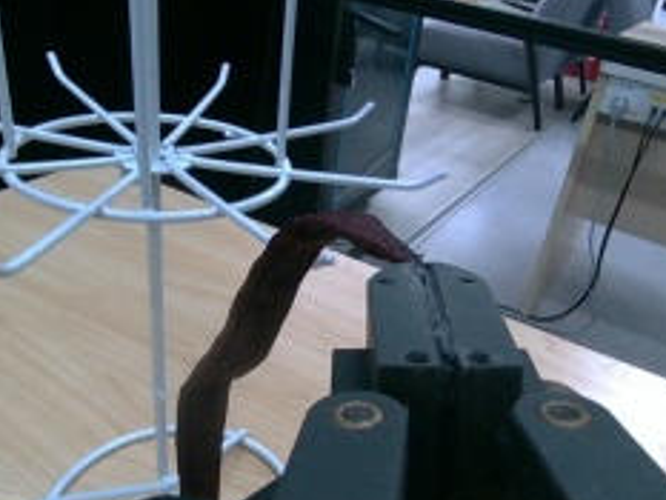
Prompt: Depth reading at the rack seen at (144, 170)?
Response: 23.0 cm

Prompt: So which is further, the point at (52, 347) or the point at (610, 292)?
Response: The point at (610, 292)

Prompt: How long would a straight line from the point at (27, 444) to the point at (358, 87) be?
Response: 159.3 cm

